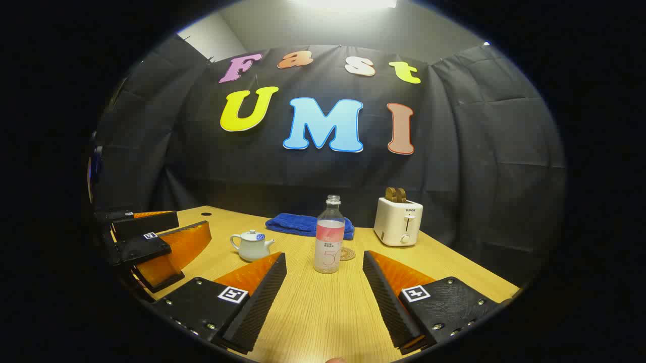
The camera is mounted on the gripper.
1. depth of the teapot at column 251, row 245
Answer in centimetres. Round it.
Approx. 28 cm
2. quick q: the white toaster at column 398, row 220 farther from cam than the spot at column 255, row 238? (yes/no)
Yes
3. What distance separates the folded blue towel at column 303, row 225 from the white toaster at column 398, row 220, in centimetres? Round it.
Approx. 31 cm
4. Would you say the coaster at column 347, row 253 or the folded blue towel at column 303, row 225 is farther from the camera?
The folded blue towel
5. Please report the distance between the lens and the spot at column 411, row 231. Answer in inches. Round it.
Approx. 16 in
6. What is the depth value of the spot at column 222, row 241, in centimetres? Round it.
Approx. 36 cm
